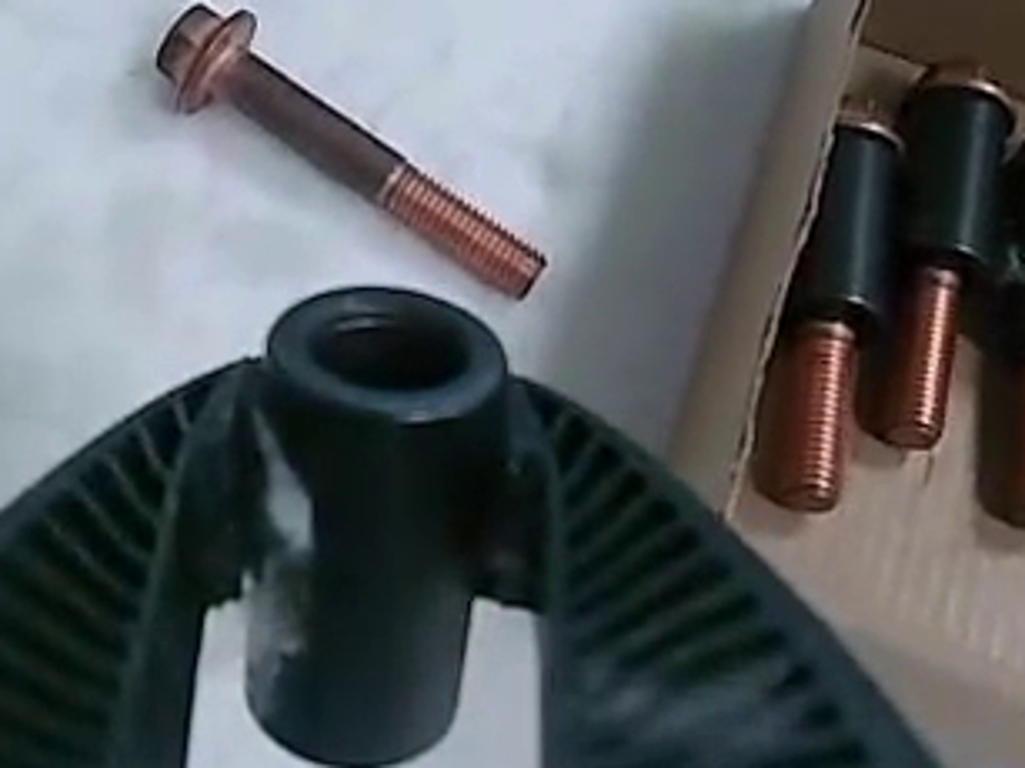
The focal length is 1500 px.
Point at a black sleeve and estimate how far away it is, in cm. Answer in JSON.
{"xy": [368, 619], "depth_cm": 12.1}
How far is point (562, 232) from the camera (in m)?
0.269
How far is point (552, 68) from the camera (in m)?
0.290
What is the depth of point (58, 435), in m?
0.231
